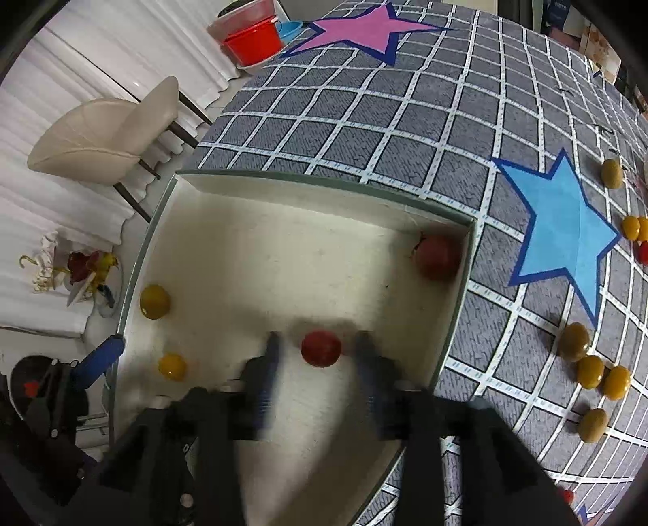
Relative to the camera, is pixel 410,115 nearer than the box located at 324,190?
no
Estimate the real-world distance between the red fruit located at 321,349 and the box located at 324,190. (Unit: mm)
Around 82 mm.
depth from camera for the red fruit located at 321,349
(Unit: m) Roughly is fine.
Roughly 0.12 m.
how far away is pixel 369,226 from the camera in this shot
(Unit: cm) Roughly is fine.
14 cm or so.
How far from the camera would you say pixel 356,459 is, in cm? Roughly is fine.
I'd estimate 11 cm.
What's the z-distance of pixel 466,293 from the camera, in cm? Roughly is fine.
Somewhere near 12 cm.
